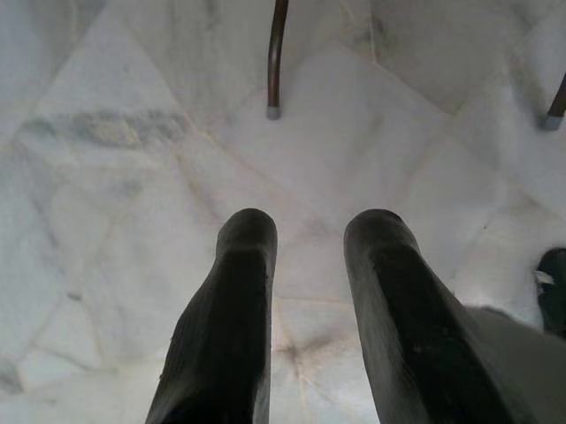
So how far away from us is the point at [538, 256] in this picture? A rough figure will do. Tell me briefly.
The point at [538, 256] lies at roughly 0.58 metres from the camera.
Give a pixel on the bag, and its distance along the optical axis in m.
I can't spot any bag.
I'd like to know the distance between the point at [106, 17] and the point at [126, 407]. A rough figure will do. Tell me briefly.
The point at [126, 407] lies at a distance from the point at [106, 17] of about 0.78 metres.
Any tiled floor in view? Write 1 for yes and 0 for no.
1
